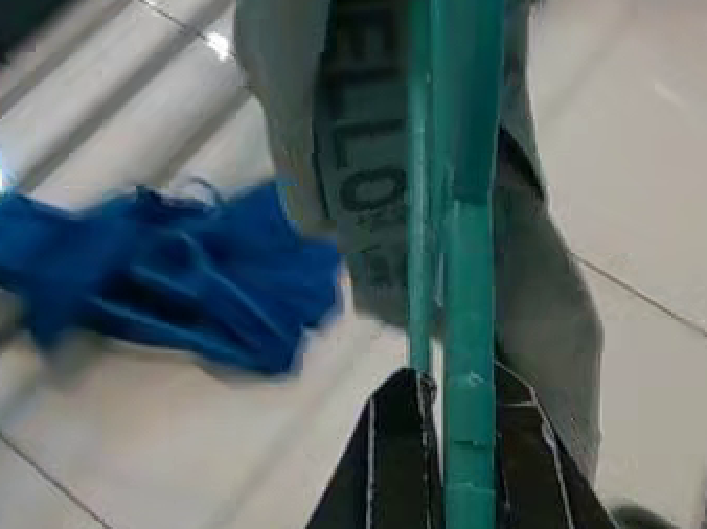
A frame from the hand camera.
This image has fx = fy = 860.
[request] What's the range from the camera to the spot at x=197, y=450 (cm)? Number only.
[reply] 92.3
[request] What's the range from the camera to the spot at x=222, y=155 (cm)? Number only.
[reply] 109.3
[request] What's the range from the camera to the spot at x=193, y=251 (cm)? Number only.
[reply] 95.6
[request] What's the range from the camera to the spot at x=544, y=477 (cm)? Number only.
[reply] 8.0
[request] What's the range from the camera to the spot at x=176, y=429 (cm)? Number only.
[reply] 93.4
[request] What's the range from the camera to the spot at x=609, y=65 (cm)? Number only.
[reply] 114.6
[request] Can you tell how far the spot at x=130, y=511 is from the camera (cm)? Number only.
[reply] 89.4
